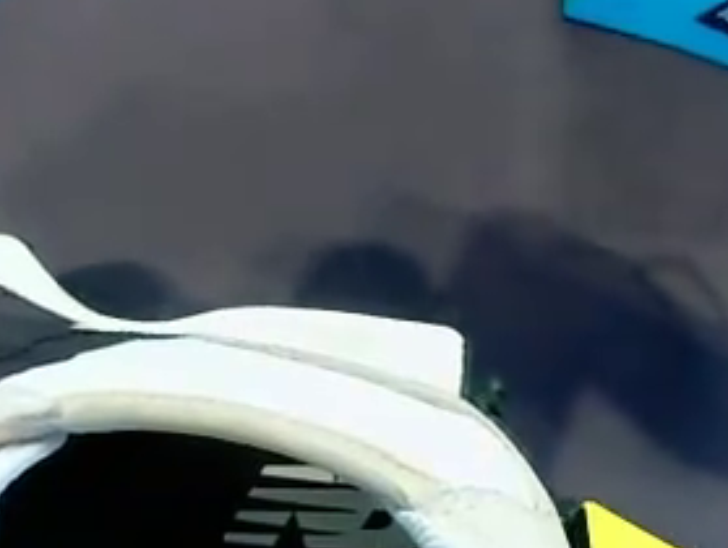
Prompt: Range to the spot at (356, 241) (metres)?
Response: 0.305

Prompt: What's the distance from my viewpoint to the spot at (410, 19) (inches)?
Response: 12.3

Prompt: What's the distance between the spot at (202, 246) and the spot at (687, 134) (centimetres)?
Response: 32.4

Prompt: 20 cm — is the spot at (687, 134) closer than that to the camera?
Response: Nope.

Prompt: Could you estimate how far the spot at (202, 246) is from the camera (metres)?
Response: 0.298

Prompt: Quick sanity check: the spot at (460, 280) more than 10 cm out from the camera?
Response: Yep.

